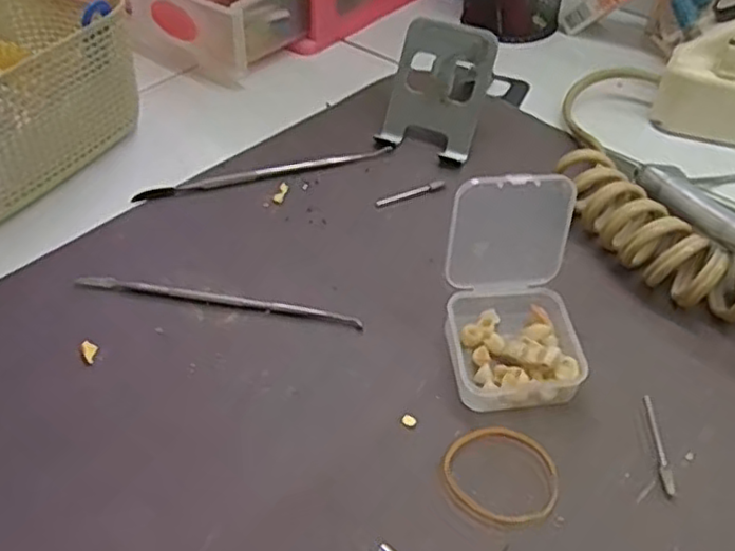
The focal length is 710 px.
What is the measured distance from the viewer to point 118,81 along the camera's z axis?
0.429 metres

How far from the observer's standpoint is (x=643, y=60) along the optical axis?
1.836ft

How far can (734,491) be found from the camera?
0.282m

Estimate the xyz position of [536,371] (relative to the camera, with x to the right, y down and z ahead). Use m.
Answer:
(0.074, 0.042, 0.311)

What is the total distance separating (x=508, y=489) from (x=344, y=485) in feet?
0.213

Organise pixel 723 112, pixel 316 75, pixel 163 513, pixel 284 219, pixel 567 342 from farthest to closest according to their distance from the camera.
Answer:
pixel 316 75
pixel 723 112
pixel 284 219
pixel 567 342
pixel 163 513

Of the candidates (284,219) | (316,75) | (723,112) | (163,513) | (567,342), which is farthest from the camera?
(316,75)

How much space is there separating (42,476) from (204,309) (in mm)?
102

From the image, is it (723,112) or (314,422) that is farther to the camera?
(723,112)

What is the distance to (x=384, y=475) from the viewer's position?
285 mm

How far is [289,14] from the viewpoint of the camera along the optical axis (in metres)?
0.532

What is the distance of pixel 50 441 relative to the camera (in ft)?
1.000

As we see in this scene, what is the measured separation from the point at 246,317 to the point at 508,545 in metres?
0.161

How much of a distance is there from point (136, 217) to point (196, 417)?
0.145m

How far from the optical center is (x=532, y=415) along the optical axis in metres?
0.306

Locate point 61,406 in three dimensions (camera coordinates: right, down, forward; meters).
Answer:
(-0.136, 0.058, 0.316)

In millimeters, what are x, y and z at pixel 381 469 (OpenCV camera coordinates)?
(6, 78, 287)

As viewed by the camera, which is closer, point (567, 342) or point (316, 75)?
point (567, 342)

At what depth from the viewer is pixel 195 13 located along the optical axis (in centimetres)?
51.0

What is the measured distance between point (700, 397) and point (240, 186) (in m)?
0.272

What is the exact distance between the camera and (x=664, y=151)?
451 mm

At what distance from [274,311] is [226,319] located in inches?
0.92

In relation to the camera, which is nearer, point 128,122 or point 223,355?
point 223,355
